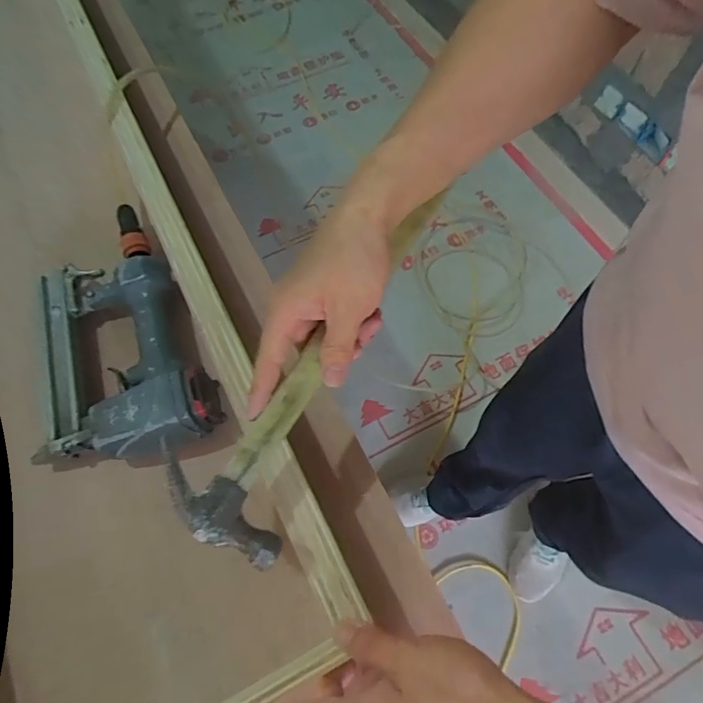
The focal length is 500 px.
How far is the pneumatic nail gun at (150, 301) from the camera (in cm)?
49.0
